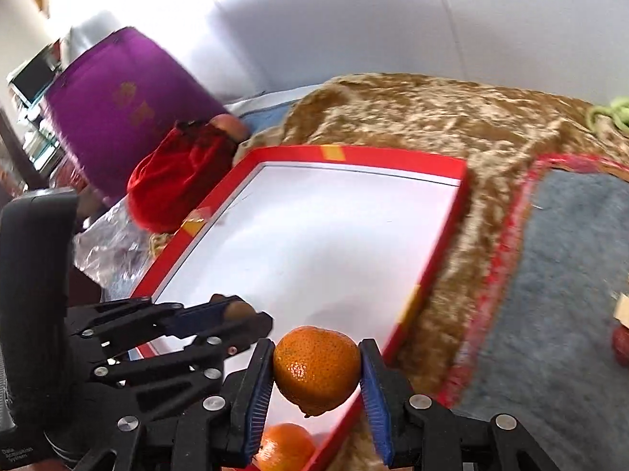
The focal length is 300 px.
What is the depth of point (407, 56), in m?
0.309
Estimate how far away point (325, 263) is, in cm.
22.9
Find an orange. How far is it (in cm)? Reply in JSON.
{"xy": [315, 364], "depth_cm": 10.0}
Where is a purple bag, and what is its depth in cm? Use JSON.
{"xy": [119, 98], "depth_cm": 32.2}
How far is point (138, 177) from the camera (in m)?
0.343
